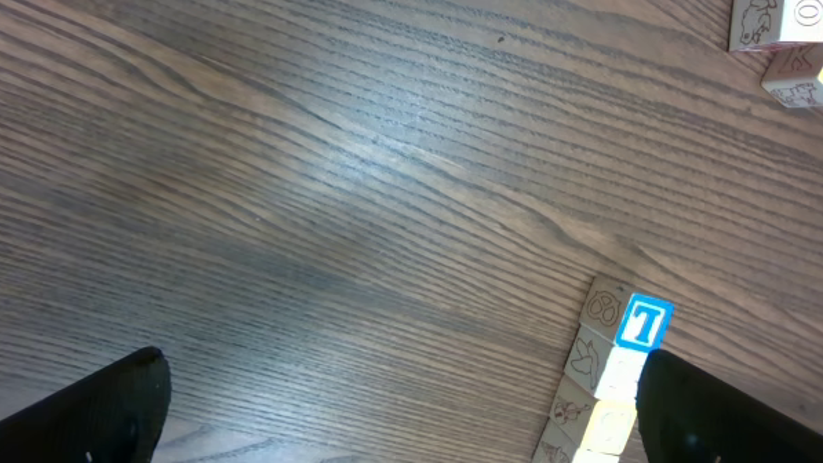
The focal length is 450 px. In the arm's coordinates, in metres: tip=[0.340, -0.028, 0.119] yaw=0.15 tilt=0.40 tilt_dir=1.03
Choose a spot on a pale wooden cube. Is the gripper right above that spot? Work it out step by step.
Pale wooden cube: pixel (798, 81)
Where the gripper would land: (326, 246)
Offset right in the picture ≈ 0.260 m
Offset up in the picture ≈ 0.086 m
Picture right, in the arm's axes = (cos(yaw), sin(yaw)) = (cos(0.15), sin(0.15)) = (0.989, 0.149)
Picture up, in the arm's axes = (-sin(yaw), cos(yaw)) = (-0.149, 0.989)
Move = offset right × picture right + offset up × picture up = 0.260 × (0.989, 0.149) + 0.086 × (-0.149, 0.989) = (0.244, 0.124) m
Goal = tip + move = (0.340, -0.028) + (0.244, 0.124) = (0.584, 0.096) m
Distance to move = √(0.244² + 0.124²) = 0.274 m
Lined up (within 0.02 m)? 0.274 ≥ 0.02, so no
